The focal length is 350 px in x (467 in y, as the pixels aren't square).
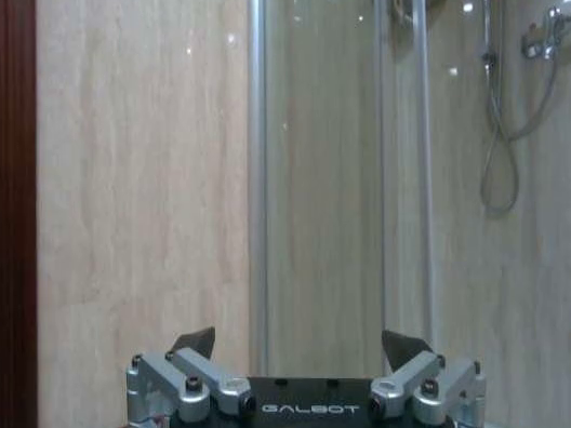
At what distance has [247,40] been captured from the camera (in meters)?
0.981

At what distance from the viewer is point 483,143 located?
4.385 ft

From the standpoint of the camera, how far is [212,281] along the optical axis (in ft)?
2.891

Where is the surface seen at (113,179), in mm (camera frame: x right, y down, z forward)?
(-355, -53, 725)

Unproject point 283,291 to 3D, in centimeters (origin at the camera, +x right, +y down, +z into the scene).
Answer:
(-0.5, 14.8, 90.7)

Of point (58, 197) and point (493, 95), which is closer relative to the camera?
point (58, 197)

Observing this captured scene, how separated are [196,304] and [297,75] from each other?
493mm

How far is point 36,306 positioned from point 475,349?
131.1 cm

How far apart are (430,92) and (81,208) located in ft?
4.370

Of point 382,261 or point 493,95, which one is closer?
point 382,261

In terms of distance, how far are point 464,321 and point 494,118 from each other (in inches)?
22.82

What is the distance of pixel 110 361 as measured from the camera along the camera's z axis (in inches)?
28.03

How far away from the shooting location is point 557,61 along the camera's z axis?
1202 millimetres

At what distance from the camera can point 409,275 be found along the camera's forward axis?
697mm

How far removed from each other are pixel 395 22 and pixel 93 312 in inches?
29.28

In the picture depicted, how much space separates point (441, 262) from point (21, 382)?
4.433 feet

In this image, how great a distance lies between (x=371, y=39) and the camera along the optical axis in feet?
2.451

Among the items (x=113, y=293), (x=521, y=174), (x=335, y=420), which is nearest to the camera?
(x=335, y=420)

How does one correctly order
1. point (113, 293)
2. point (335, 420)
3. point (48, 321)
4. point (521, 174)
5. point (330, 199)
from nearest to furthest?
point (335, 420) < point (48, 321) < point (113, 293) < point (330, 199) < point (521, 174)

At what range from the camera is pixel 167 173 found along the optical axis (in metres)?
0.807

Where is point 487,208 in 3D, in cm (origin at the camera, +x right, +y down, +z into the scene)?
(74.6, -1.7, 131.7)

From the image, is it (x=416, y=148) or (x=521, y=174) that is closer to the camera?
(x=416, y=148)

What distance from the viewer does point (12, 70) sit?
59.8 centimetres
